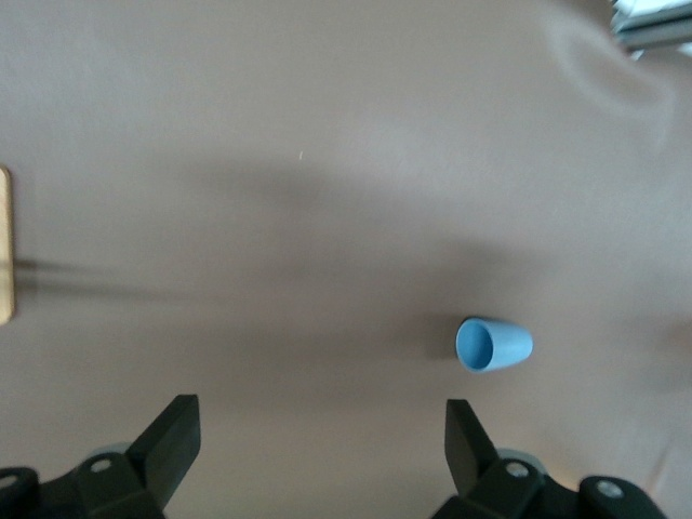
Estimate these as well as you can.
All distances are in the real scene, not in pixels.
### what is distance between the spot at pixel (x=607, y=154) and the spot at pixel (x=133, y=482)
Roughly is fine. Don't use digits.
seventy-nine centimetres

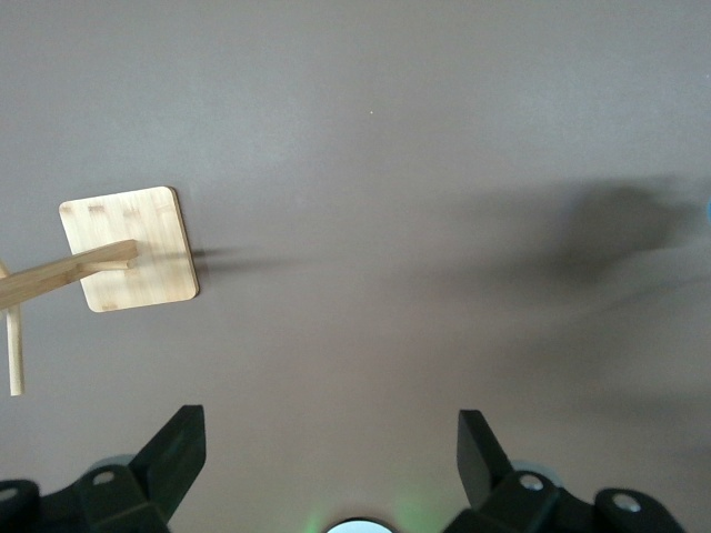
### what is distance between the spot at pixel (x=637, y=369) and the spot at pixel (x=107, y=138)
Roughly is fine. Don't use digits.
eighty-three centimetres

